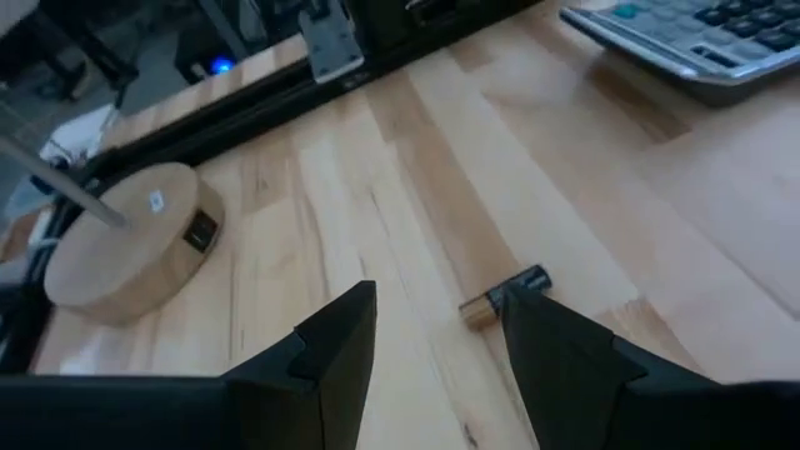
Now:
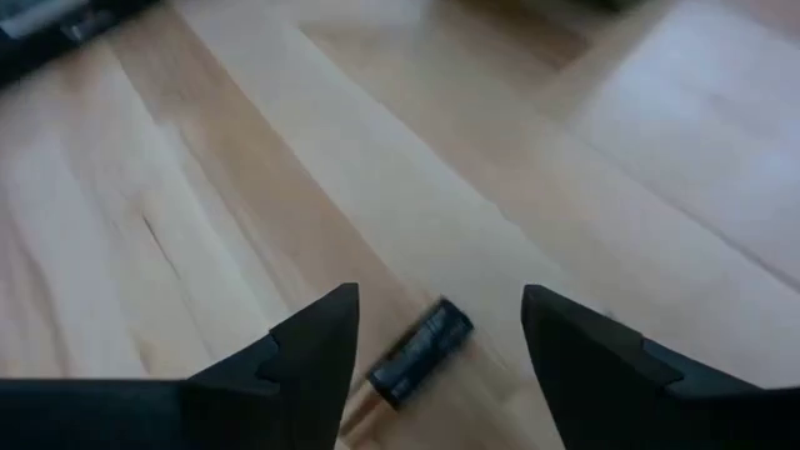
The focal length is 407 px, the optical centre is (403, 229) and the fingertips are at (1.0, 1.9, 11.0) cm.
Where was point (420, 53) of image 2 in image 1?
[561, 117]
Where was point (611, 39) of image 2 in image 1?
[706, 127]
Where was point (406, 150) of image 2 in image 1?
[535, 179]
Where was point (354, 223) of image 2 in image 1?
[492, 216]
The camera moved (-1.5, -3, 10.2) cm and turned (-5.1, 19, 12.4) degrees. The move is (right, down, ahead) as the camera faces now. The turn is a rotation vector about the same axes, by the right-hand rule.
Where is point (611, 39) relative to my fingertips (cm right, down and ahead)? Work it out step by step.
In image 1: (706, 127)
Lens distortion: small
Corrected for the turn = (706, 127) rotated by (5.1, -19, -12.4) degrees = (512, 64)
Parallax in x = 512 - 611 = -99 px
Pixels from centre = 512 - 403 = 109 px
Depth = (focal length * move right - pixels from centre * move ahead) / parallax = (407 * (-1.5) - 109 * 10.2) / (-99) = (-610.5 - 1111.8) / (-99) = -1722.3 / (-99) = 17.4 cm
Right of the camera = (x - centre x) * depth / focal length = (611 - 403) * 17.4 / 407 = 8.9 cm
Down from the camera = (y - centre y) * depth / focal length = (39 - 229) * 17.4 / 407 = -8.1 cm
Offset = (right, down, depth) - fingertips = (8.9, -8.1, 17.4) - (1.0, 1.9, 11.0) = (7.9, -10.0, 6.4) cm
Between the fingers? no
